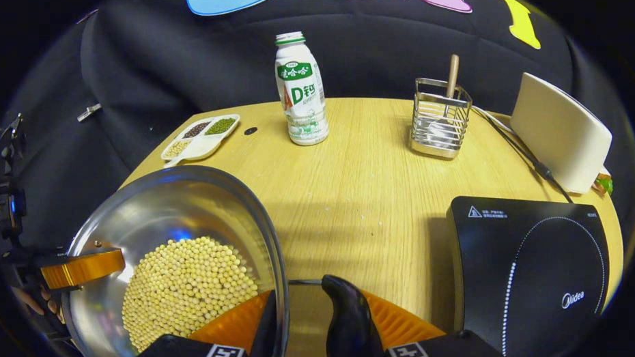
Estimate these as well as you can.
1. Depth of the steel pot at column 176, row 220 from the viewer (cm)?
20.1 centimetres
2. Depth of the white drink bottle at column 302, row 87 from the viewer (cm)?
28.5 centimetres
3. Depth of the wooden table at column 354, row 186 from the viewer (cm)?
26.9 centimetres
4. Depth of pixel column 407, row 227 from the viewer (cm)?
21.2 centimetres
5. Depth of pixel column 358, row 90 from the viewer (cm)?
58.7 centimetres
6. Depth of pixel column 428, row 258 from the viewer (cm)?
17.9 centimetres
